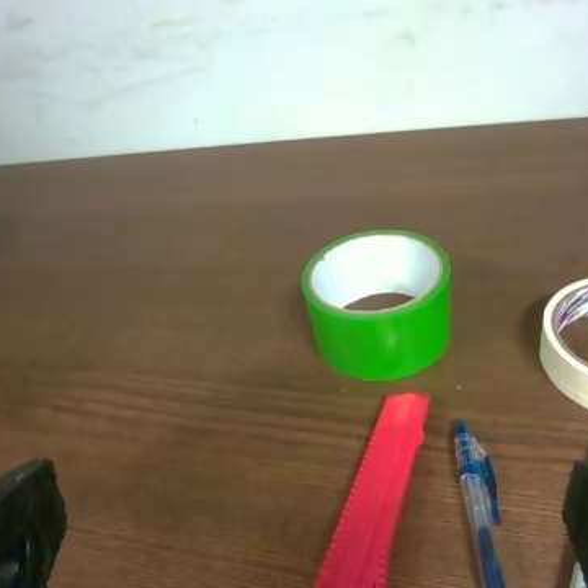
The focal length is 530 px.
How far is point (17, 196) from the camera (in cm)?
65.9
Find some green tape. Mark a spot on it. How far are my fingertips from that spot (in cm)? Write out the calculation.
Where the fingertips would meet: at (317, 486), depth ≈ 9.5 cm
Green tape: at (379, 343), depth ≈ 30.0 cm
Forward = object depth − fingertip depth = 30.0 − 9.5 = 20.5 cm
Right of the fingertips ≈ 3.5 cm
Down from the fingertips ≈ -0.6 cm
Straight-line distance = √(forward² + right² + down²) = √(20.5² + 3.5² + (-0.6)²) = 20.8 cm
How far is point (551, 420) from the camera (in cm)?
27.5
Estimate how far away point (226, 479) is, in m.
0.28
